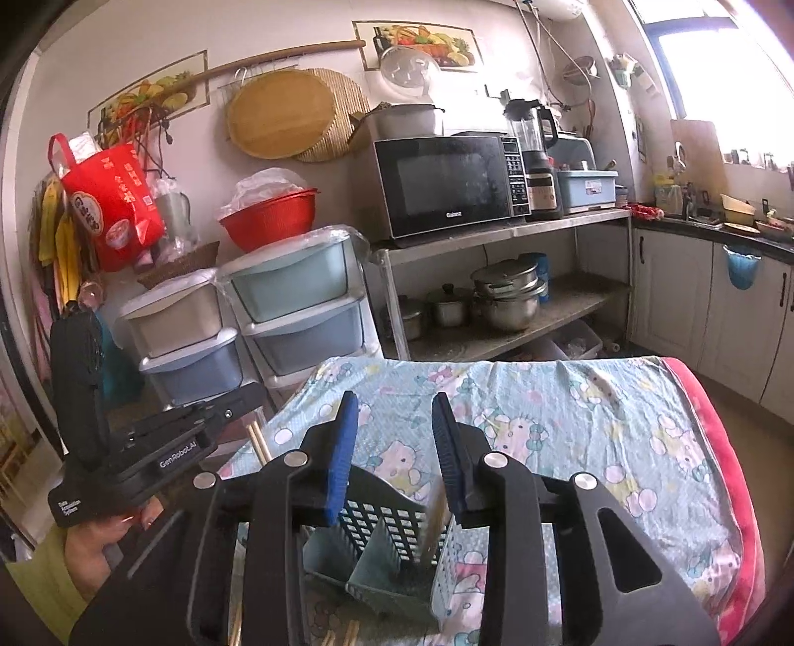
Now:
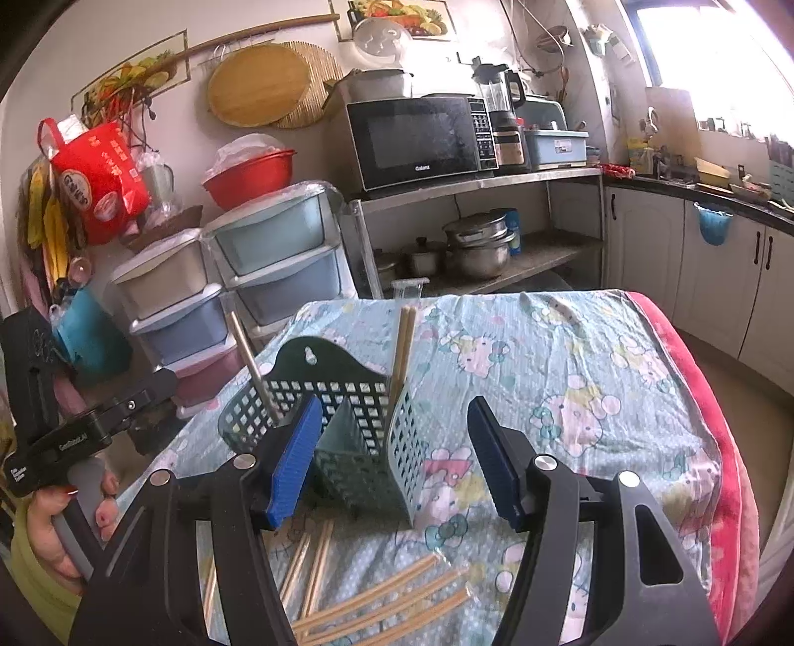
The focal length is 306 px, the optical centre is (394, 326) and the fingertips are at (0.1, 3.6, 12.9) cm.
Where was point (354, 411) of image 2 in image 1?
[388, 528]
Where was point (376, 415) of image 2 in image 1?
[412, 534]
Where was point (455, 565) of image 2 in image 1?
out of view
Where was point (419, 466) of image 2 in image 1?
[451, 572]
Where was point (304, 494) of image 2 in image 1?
[329, 595]
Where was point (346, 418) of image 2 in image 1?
[380, 540]
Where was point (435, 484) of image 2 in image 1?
[466, 590]
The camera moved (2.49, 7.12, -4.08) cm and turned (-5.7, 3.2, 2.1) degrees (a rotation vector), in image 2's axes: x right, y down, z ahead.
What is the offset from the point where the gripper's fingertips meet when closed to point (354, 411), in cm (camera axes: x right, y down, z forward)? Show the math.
Same point in image 1: (388, 528)
Lens distortion: too large to triangulate
Estimated depth ~ 27.7 cm
Right of the camera ~ -3.8 cm
Down from the camera ~ 7.9 cm
From the fingertips = (right, down, depth) - fingertips = (-3.8, 7.9, 27.7) - (0.1, 3.6, 12.9) = (-3.9, 4.3, 14.8) cm
Between the fingers? no
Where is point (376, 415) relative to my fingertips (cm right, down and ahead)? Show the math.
Same point in image 1: (412, 534)
Lens distortion: too large to triangulate
Estimated depth ~ 27.2 cm
Right of the camera ~ -1.6 cm
Down from the camera ~ 8.1 cm
From the fingertips = (right, down, depth) - fingertips = (-1.6, 8.1, 27.2) - (0.1, 3.6, 12.9) = (-1.7, 4.5, 14.3) cm
Between the fingers? no
